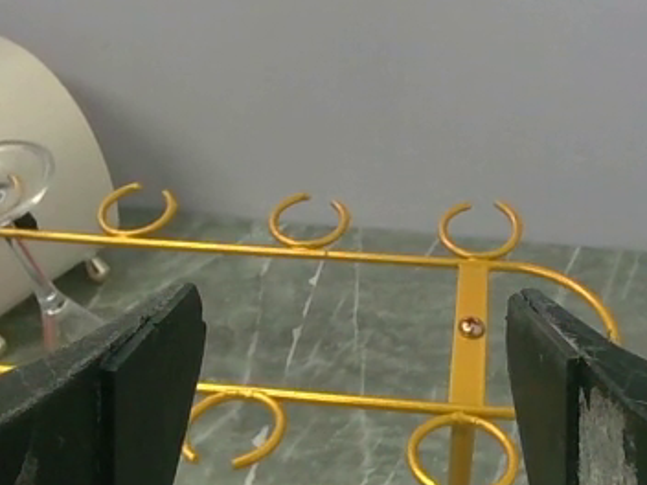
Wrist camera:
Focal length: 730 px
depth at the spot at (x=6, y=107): 635 mm
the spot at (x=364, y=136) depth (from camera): 747 mm
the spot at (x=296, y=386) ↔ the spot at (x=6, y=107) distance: 351 mm
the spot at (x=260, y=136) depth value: 778 mm
